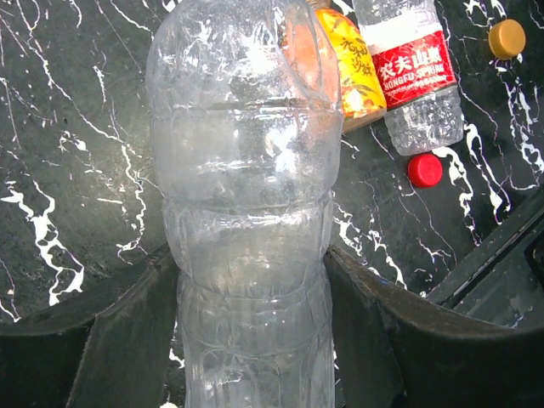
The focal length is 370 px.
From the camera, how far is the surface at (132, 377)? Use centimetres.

8.9 centimetres

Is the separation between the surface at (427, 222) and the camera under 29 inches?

yes

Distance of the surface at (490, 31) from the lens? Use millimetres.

405 millimetres

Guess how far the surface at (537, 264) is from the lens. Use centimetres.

40.9 centimetres

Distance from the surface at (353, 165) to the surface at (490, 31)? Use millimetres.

232 millimetres

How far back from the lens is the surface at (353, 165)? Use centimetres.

34.0 centimetres

